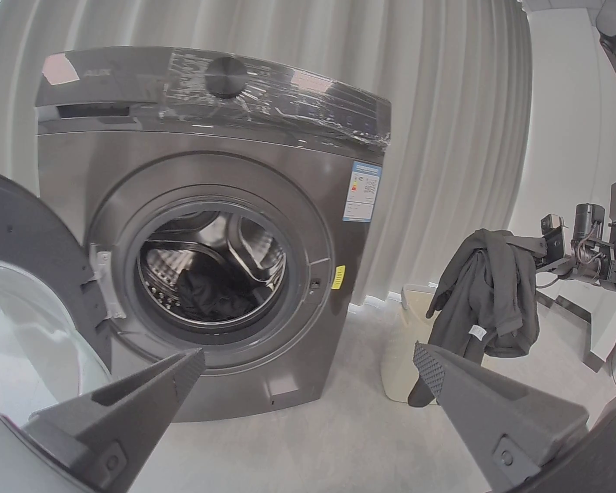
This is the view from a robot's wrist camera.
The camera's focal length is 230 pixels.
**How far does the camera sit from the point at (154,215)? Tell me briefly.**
The estimated depth of the point at (154,215) from the camera is 293 mm.

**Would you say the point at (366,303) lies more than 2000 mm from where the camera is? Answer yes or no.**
no

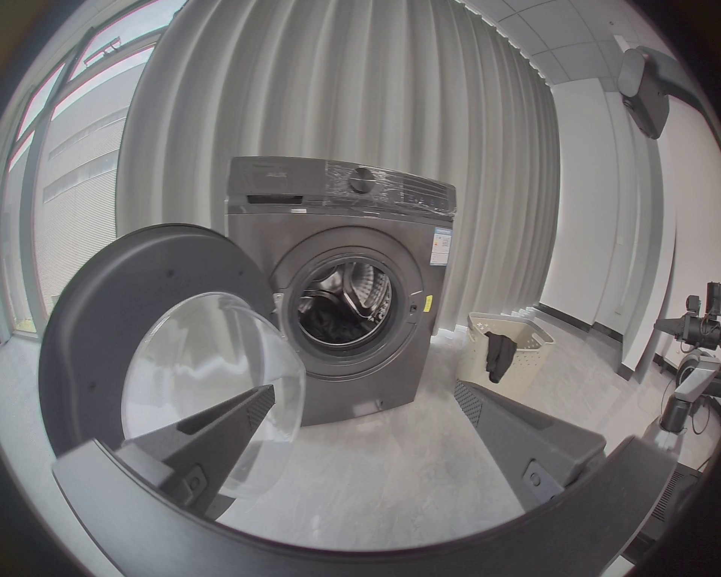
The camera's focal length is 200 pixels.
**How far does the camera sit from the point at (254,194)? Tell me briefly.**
The estimated depth of the point at (254,194) from the camera is 342 mm.

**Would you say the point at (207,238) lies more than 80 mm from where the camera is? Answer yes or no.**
yes

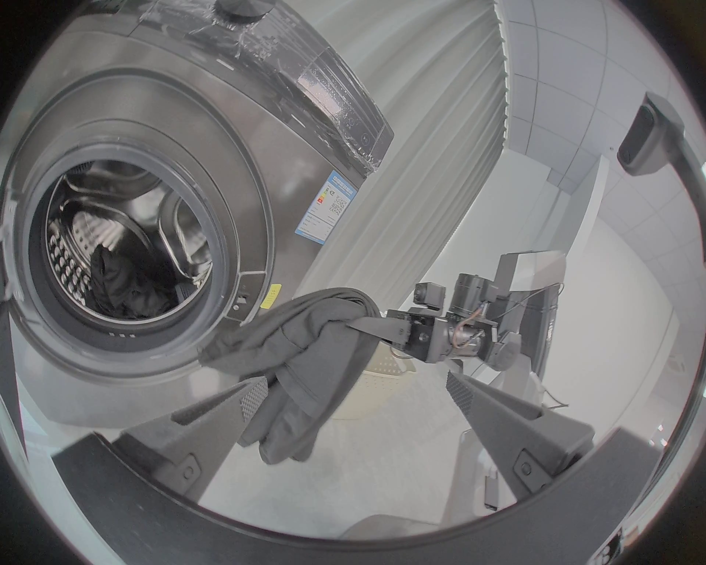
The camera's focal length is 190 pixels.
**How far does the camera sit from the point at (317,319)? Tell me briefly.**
The estimated depth of the point at (317,319) from the camera is 194 mm.

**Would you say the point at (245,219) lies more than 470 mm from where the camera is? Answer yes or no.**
no

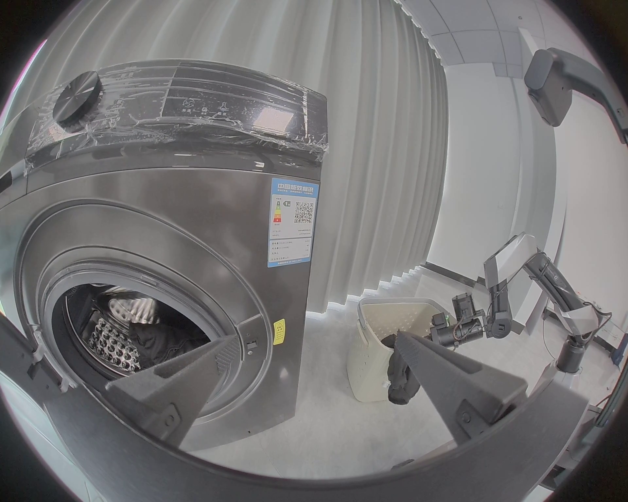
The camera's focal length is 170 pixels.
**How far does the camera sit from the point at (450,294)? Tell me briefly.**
The estimated depth of the point at (450,294) from the camera is 1398 mm.

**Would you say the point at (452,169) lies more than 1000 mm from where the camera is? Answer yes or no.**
yes

